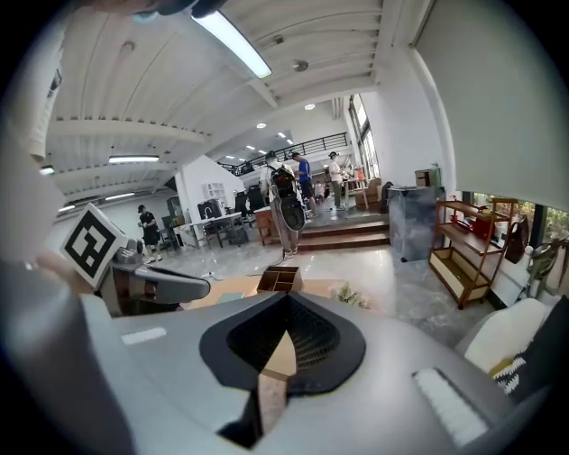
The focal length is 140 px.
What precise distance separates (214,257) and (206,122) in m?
2.878

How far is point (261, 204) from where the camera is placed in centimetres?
375.8

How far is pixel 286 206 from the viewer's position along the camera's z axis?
1.771 metres

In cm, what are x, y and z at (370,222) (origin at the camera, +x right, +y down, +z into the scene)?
(150.0, -7.3, 213.7)

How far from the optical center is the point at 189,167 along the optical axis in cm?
371.7

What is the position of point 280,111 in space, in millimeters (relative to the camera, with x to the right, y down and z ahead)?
(-83, -2181, 2070)

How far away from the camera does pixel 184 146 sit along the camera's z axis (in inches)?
106.95

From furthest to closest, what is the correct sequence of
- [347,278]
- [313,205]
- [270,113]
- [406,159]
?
[313,205] > [270,113] > [406,159] > [347,278]

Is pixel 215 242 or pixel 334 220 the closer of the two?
pixel 334 220

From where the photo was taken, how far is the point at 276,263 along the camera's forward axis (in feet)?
6.399

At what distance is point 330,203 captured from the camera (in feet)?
13.019

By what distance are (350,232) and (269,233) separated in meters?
1.703

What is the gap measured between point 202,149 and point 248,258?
120.50 inches

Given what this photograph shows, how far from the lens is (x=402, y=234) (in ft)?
3.899

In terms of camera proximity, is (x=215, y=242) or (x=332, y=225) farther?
(x=215, y=242)

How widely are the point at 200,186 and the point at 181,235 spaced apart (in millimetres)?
1769

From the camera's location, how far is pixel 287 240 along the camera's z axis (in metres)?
2.021

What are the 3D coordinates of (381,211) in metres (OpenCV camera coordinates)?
(1.949, -0.317, 2.352)

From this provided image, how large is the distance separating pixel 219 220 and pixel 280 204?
7.000ft

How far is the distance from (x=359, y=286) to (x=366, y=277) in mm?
160

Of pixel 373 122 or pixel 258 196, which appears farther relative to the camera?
pixel 258 196

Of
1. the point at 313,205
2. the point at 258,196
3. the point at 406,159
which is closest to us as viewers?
the point at 406,159

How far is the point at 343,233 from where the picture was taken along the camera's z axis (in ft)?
7.169
